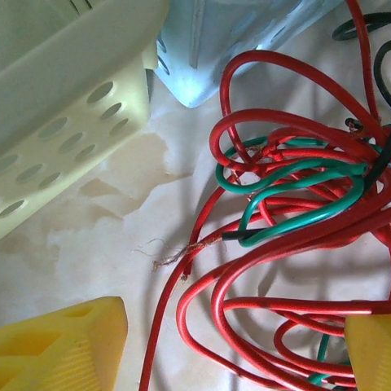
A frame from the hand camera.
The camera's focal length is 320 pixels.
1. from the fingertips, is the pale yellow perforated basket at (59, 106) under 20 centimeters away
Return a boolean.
true
